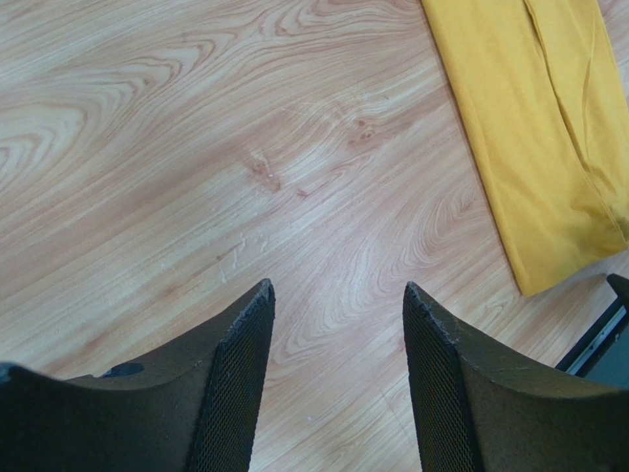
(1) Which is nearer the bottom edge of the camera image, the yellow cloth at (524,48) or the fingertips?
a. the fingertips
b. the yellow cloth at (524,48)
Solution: a
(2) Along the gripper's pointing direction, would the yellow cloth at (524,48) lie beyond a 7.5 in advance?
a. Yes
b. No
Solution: a
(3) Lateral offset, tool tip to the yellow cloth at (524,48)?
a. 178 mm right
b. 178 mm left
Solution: a
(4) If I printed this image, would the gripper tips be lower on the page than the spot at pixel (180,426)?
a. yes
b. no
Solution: b
